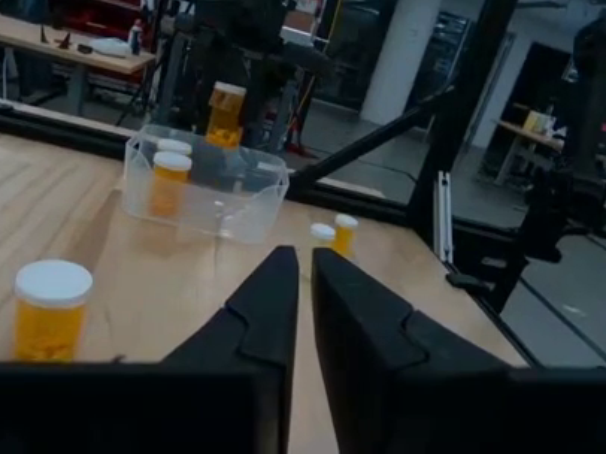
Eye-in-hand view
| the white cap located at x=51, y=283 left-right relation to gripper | left |
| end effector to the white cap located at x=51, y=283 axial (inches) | 6 |
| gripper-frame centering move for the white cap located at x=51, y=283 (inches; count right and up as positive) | -6, -4 |
